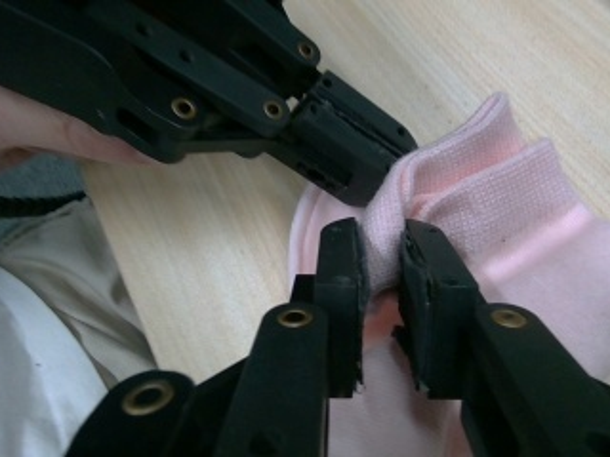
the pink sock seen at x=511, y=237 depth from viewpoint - 0.09 meters.
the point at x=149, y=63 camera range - 0.09 meters.
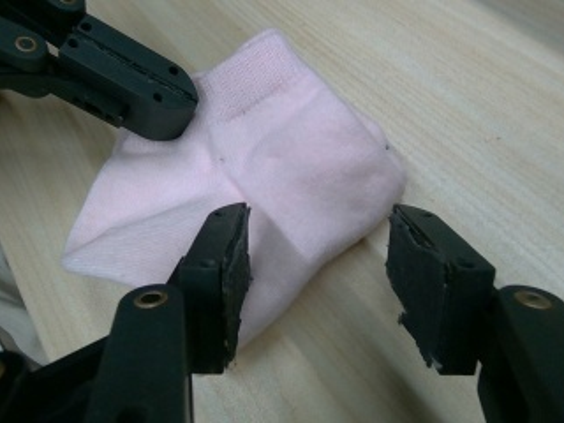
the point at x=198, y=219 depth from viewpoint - 0.10 meters.
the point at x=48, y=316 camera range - 0.14 meters.
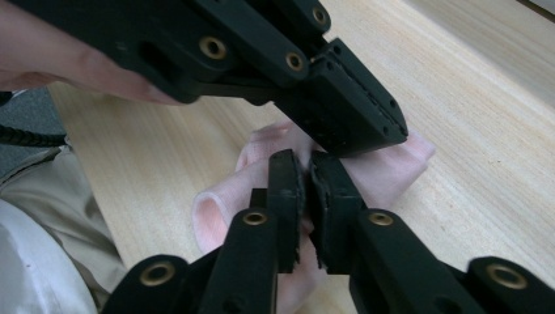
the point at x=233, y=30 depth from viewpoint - 0.06 meters.
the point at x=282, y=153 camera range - 0.09 meters.
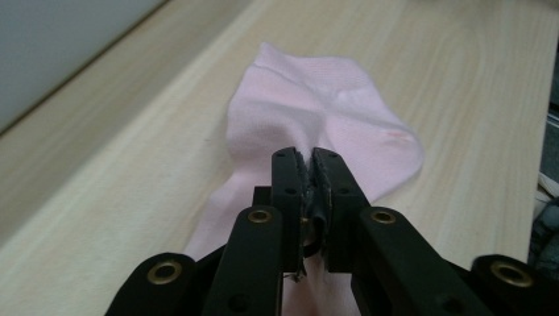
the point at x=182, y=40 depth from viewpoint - 0.17 meters.
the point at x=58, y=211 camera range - 0.13 meters.
